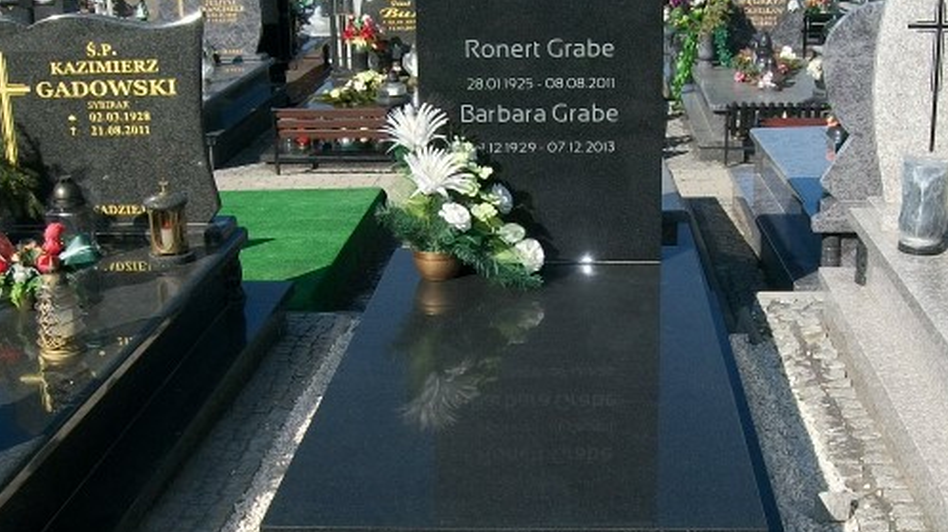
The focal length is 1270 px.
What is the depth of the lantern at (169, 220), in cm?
388.1
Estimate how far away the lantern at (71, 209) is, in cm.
398.3
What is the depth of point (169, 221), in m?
3.81
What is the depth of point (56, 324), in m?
3.36
